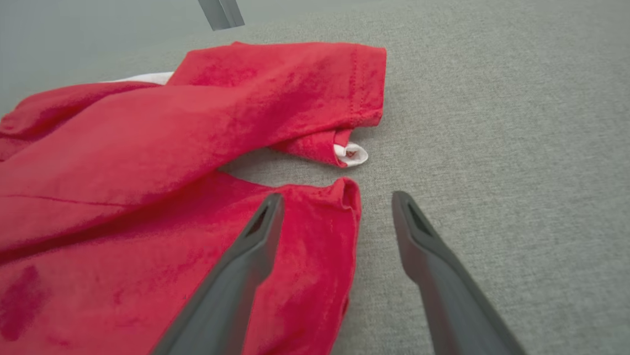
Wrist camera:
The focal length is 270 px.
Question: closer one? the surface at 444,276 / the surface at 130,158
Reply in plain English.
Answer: The surface at 444,276, I think.

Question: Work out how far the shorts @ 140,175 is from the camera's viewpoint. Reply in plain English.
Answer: 12.4cm or so.

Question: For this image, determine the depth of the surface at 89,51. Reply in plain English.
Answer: 62.4cm from the camera.

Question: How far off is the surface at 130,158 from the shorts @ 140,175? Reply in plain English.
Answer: They're about 0.9cm apart.

